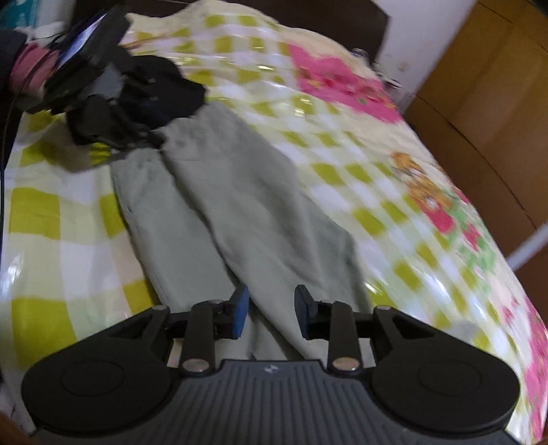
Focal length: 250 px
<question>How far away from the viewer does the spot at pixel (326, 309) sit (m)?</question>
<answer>0.092</answer>
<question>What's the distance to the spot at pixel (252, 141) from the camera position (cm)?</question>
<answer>35.8</answer>
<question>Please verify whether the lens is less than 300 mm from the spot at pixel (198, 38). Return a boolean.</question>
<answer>false</answer>
